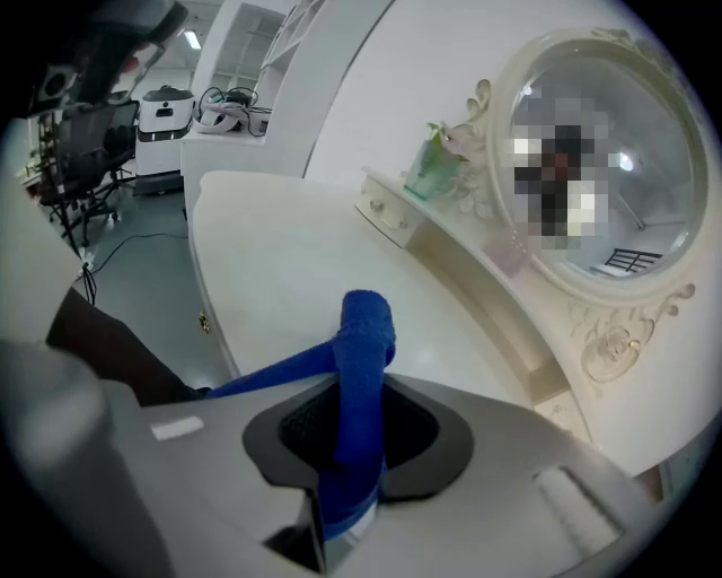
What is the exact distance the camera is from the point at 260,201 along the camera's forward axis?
0.229 meters

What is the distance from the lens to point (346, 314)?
0.105 metres

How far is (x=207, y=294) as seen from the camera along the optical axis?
0.110 meters

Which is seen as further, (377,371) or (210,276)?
(210,276)

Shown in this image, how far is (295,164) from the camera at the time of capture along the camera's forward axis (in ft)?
2.362

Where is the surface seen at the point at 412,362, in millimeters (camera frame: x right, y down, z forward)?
(49, 72, 155)

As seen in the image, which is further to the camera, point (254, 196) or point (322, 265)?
point (254, 196)

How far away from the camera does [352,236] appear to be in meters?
0.270

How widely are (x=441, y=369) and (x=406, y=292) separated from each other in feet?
0.350

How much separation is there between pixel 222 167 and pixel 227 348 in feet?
2.916

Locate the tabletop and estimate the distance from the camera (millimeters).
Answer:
(271,260), 164 millimeters

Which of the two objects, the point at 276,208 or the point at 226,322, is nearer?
the point at 226,322

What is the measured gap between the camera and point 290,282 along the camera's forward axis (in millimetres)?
157

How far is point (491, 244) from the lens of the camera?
23.9 centimetres

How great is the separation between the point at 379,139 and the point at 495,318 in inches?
23.98

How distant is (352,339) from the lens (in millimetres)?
93

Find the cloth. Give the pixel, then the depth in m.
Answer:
(363,334), 0.094 m

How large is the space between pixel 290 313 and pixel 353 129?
29.05 inches

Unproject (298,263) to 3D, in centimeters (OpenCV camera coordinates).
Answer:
(-6.9, -2.7, 17.8)
